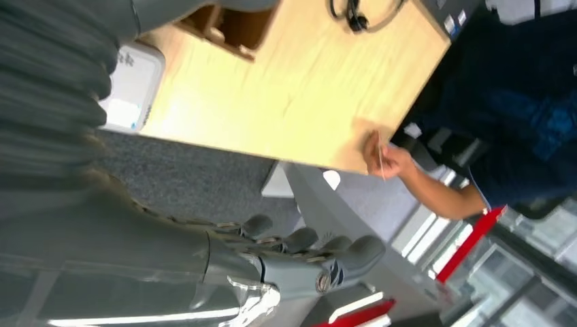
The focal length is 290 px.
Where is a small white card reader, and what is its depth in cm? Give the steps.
Location: (131, 87)
Edges: (116, 130), (147, 45)
Size in pixels = sqrt((147 - 116)^2 + (130 - 45)^2) = 90 px
Physical size: about 8.3 cm
Distance = focal length * physical size / size in pixels = 290 * 8.3 / 90 = 26.7 cm
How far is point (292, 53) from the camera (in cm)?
36.5
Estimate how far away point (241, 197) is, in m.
1.479
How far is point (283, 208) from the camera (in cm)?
170.5
